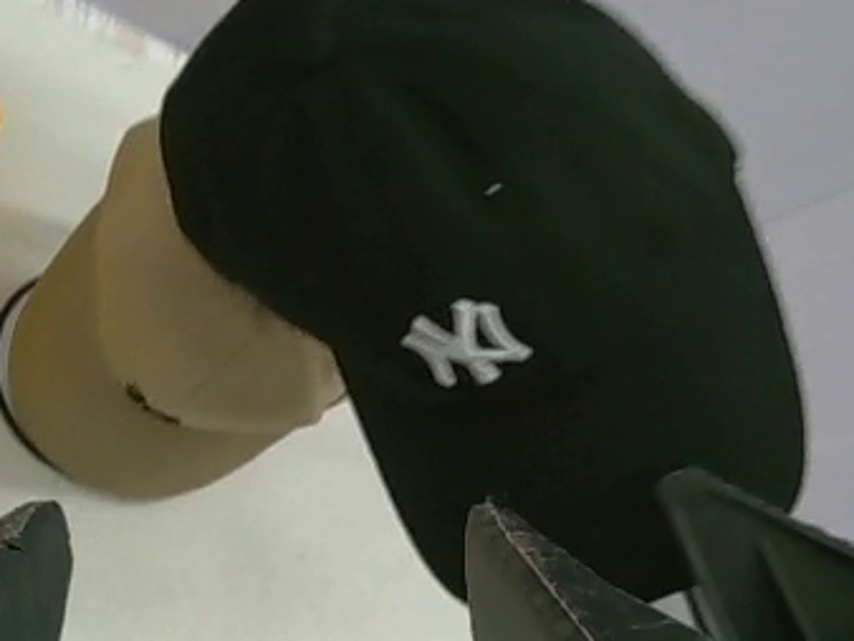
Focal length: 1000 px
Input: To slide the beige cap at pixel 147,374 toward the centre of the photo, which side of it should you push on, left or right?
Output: Left.
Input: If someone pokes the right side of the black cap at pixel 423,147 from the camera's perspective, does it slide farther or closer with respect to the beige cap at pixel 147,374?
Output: Closer.
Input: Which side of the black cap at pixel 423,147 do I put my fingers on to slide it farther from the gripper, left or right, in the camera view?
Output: Left.
